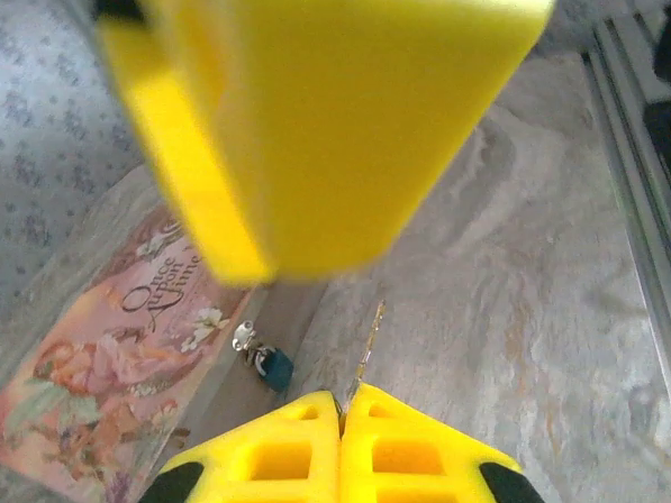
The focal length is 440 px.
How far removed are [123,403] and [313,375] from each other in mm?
137

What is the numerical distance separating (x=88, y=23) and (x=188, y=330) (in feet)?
2.173

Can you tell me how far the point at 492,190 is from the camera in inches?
16.56

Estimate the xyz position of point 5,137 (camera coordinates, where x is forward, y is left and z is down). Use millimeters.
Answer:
(600, 456, -158)

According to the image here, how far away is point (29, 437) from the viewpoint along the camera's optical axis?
28.5cm

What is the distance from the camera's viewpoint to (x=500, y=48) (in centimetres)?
4.3

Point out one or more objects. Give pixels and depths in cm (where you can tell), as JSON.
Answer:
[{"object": "flat pink-orange patterned box", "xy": [115, 398], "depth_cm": 28.6}, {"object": "thin metal key", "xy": [369, 347]}, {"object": "marbled grey worktop", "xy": [531, 319], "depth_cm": 31.8}, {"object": "tiny dark teal-blue padlock", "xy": [272, 369], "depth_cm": 31.8}]

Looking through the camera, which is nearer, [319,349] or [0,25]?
[319,349]

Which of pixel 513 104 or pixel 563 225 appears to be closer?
pixel 563 225

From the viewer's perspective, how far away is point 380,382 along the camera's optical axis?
12.78 inches

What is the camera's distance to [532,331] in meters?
0.311

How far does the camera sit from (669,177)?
36.1cm

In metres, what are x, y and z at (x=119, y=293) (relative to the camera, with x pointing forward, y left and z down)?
(0.364, 0.180, 0.035)

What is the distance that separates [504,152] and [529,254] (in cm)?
14.3

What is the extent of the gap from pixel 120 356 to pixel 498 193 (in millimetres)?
348

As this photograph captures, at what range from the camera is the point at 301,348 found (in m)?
0.369

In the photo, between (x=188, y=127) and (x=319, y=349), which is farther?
(x=319, y=349)

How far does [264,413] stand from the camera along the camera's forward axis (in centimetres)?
33.1
